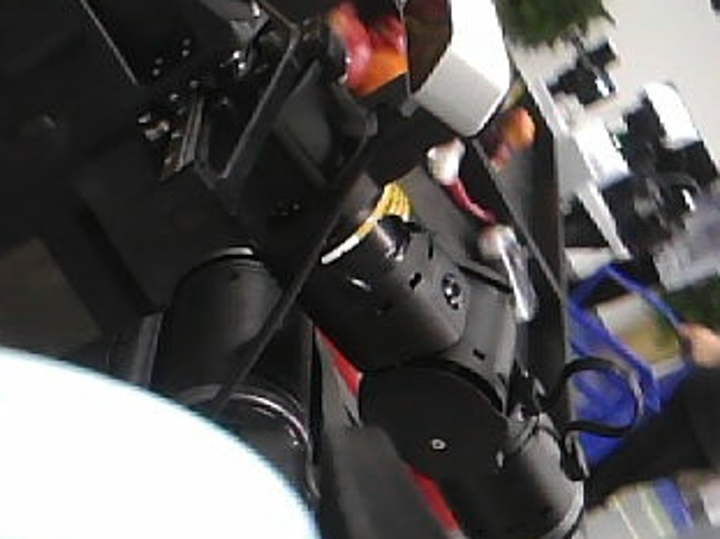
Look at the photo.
what is distance of pixel (x=570, y=454) to the camera
Give it in meters. 0.492 m
Work out how far pixel (x=515, y=477) is from the camera's viewpoint. Give it in meters. 0.453 m
Pixel (x=320, y=72) — depth (meters)? 0.380 m
Less than 0.2 m from the camera: is that where pixel (x=265, y=359) is? No
Has pixel (x=427, y=454) got more than 0.2 m of space between it and the camera? Yes
is pixel (x=278, y=396) further away than 0.7 m from cam No
Under 0.2 m from the camera, pixel (x=364, y=264)? No
How far off is pixel (x=364, y=264) from pixel (x=278, y=396) (meters)? 0.066 m
